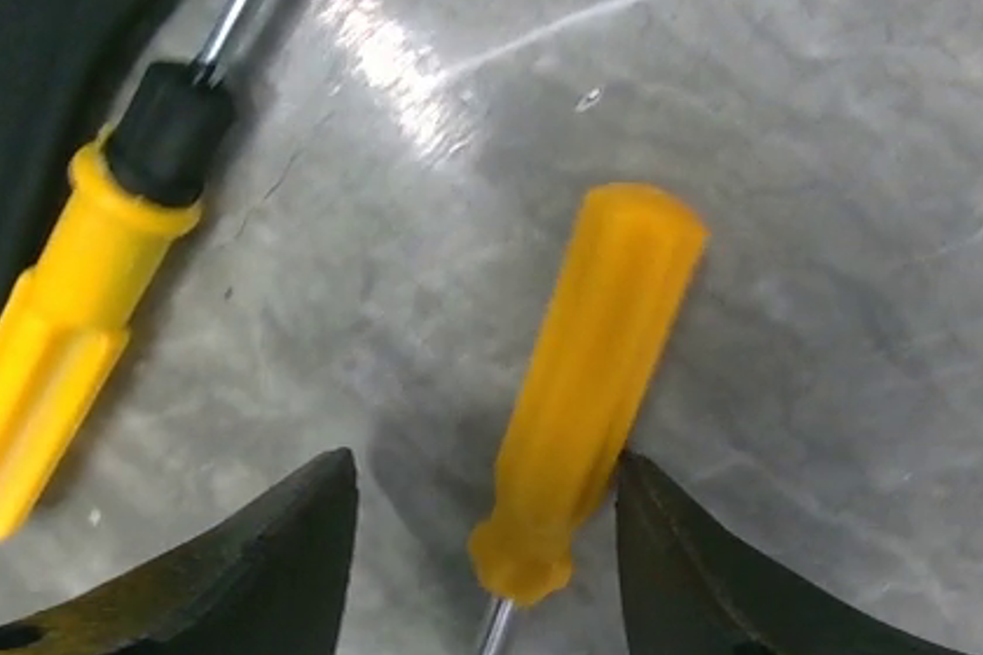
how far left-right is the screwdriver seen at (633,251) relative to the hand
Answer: From here, 2.1cm right.
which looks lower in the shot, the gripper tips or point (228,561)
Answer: In the shot, point (228,561) appears lower than the gripper tips.
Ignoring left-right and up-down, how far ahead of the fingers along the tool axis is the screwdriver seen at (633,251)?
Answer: 1.1cm in the pointing direction.
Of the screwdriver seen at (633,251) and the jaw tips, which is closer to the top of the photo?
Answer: The screwdriver seen at (633,251) is closer to the top edge than the jaw tips.
